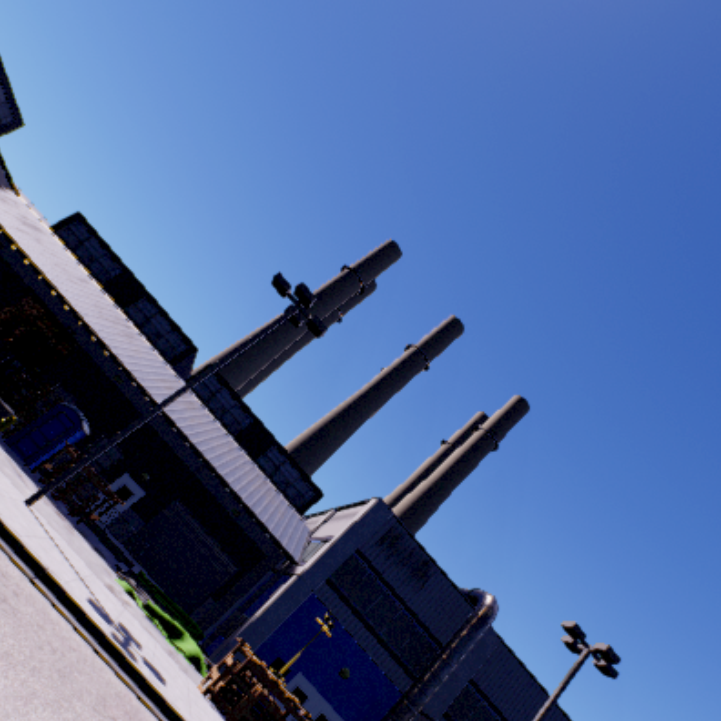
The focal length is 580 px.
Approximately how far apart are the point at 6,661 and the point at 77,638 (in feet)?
13.1

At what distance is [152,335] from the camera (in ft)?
120

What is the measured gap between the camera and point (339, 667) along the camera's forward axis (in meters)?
23.8

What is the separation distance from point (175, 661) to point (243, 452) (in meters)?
15.7

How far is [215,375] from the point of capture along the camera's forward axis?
36.7 m

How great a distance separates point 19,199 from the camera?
32920 millimetres

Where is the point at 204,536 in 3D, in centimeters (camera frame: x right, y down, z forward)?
(-836, 961, 3101)

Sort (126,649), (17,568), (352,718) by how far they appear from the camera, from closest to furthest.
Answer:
(17,568) → (126,649) → (352,718)

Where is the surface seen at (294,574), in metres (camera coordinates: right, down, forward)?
(-2.94, 9.63, 25.27)

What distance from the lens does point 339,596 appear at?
24.8m

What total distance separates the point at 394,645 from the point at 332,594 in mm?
3720

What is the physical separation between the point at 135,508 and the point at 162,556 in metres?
2.86

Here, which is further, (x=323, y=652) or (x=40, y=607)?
(x=323, y=652)

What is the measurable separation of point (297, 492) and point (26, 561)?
25245 mm

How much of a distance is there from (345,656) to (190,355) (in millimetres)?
20620

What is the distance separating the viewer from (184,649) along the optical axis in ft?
64.6

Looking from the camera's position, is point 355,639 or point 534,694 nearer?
point 355,639

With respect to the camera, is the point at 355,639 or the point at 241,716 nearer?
the point at 241,716

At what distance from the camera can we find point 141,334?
1357 inches

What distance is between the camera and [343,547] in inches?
995

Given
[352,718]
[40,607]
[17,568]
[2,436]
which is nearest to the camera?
[40,607]

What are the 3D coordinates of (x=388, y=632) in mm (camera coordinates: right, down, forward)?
(1283, 12303, 24992)

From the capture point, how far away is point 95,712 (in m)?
8.13
